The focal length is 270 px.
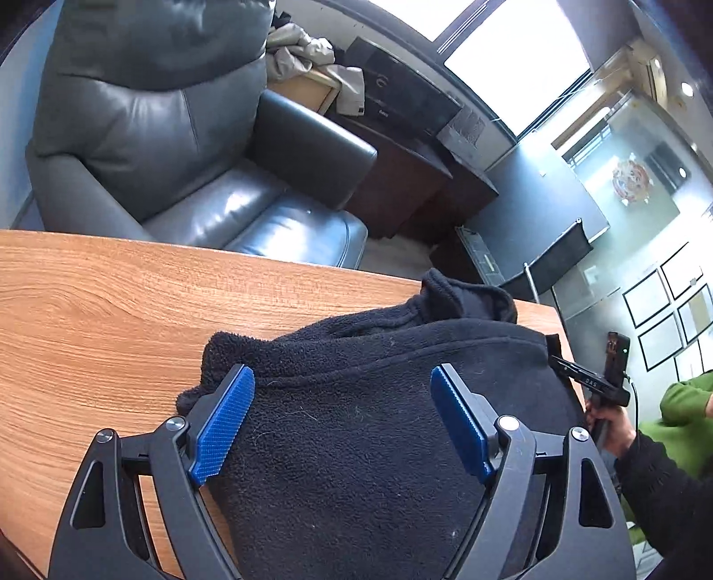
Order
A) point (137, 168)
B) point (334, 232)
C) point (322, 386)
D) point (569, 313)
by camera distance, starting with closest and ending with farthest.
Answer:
point (322, 386), point (137, 168), point (334, 232), point (569, 313)

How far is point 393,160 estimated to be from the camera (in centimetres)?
110.1

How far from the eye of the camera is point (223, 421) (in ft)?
0.267

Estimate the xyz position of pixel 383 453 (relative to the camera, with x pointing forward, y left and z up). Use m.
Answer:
(0.168, -0.026, -0.108)

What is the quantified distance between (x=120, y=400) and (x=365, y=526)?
0.557 ft

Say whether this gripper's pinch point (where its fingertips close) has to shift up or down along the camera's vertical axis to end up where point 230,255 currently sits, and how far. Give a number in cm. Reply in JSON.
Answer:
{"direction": "up", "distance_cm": 6.7}

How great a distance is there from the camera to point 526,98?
123.7 centimetres

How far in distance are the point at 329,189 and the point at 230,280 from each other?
27.43 inches

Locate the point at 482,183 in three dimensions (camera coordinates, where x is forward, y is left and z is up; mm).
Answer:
(1436, -823, 681)

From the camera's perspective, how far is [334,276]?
25.0cm

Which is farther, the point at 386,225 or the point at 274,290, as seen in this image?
the point at 386,225

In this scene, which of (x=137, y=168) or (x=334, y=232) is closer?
(x=137, y=168)

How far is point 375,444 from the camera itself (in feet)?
0.557

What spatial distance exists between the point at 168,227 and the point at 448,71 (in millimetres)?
1594

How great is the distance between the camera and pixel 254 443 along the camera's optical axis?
0.136 meters

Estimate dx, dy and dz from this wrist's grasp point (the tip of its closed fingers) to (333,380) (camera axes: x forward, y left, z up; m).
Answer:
(0.043, 0.008, -0.020)

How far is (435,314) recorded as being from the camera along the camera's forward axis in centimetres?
27.8

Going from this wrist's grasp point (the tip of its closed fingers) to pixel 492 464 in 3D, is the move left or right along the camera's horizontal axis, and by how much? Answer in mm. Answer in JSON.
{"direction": "right", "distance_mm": 40}

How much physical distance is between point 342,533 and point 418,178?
135.3 centimetres

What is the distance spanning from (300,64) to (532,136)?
5.731 feet

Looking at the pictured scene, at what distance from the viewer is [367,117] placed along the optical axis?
99.0cm

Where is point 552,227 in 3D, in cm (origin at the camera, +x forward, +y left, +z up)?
(136.9, -131.8, 43.6)

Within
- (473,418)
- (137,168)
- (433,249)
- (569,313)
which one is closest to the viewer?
(473,418)

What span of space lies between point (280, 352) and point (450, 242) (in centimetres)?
179.6

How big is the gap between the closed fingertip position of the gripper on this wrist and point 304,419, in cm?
5.6

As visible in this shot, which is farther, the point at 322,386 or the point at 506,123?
the point at 506,123

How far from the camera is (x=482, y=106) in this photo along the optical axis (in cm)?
131.5
